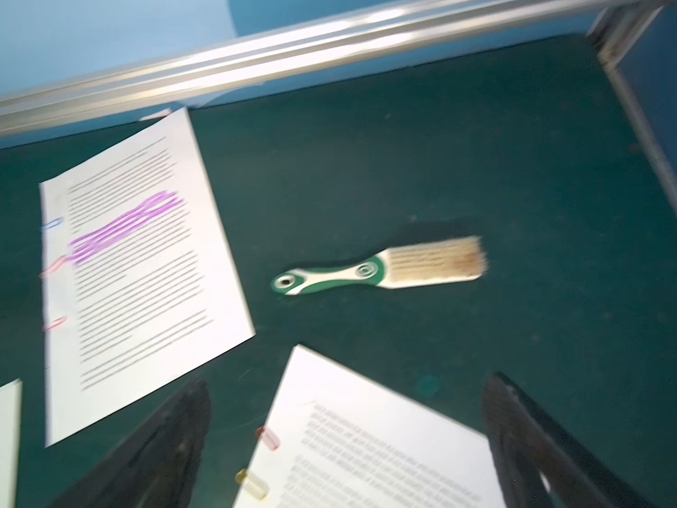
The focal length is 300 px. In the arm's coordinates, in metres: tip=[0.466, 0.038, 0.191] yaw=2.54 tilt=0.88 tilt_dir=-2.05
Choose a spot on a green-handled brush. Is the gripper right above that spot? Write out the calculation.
Green-handled brush: at (445, 261)
Where the gripper would land: (372, 376)
Gap right in the picture ≈ 0.066 m
Gap up in the picture ≈ 0.083 m
Picture right, in the arm's axes = (cos(yaw), sin(yaw)) = (cos(2.54), sin(2.54)) = (-0.824, 0.566)
Picture up, in the arm's axes = (-sin(yaw), cos(yaw)) = (-0.566, -0.824)
Move = gap right × picture right + gap up × picture up = 0.066 × (-0.824, 0.566) + 0.083 × (-0.566, -0.824) = (-0.101, -0.031) m
New position = tip + move = (0.466, 0.038) + (-0.101, -0.031) = (0.365, 0.007) m
Distance to move = √((-0.101)² + (-0.031)²) = 0.106 m
Lined up (within 0.02 m)? 0.106 ≥ 0.02, so no
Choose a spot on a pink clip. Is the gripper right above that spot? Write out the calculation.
Pink clip: at (265, 435)
Where the gripper would land: (372, 376)
Gap right in the picture ≈ -0.093 m
Gap up in the picture ≈ -0.045 m
Picture right, in the arm's axes = (cos(yaw), sin(yaw)) = (cos(2.54), sin(2.54)) = (-0.824, 0.566)
Picture up, in the arm's axes = (-sin(yaw), cos(yaw)) = (-0.566, -0.824)
Move = gap right × picture right + gap up × picture up = -0.093 × (-0.824, 0.566) + (-0.045) × (-0.566, -0.824) = (0.102, -0.016) m
New position = tip + move = (0.466, 0.038) + (0.102, -0.016) = (0.568, 0.022) m
Distance to move = √(0.102² + (-0.016)²) = 0.103 m
Lined up (within 0.02 m)? 0.103 ≥ 0.02, so no
